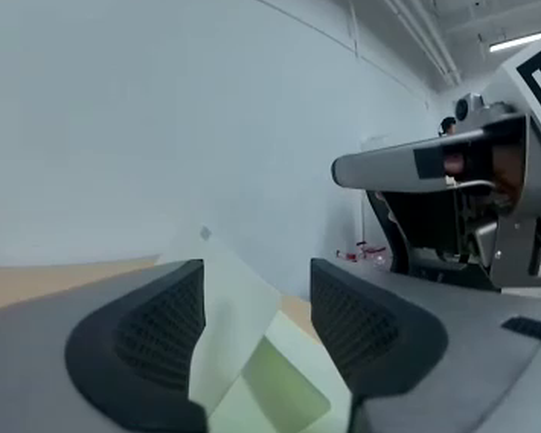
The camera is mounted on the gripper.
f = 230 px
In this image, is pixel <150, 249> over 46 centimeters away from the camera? yes
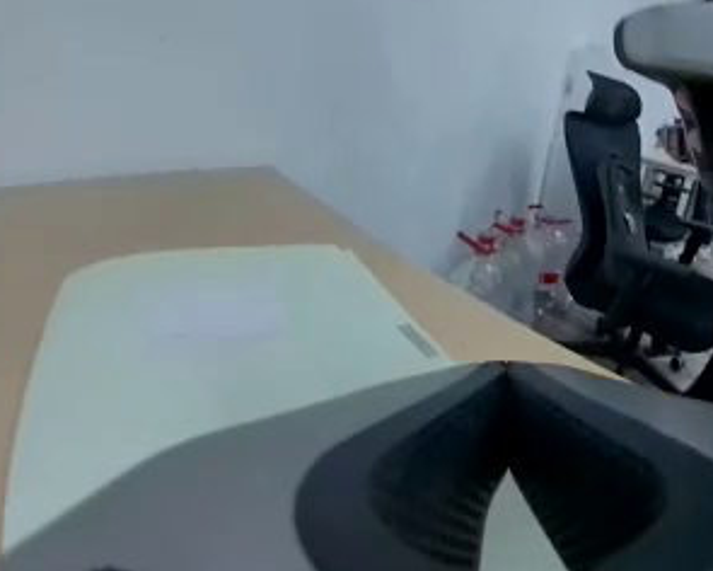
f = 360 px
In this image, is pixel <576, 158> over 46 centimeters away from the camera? yes
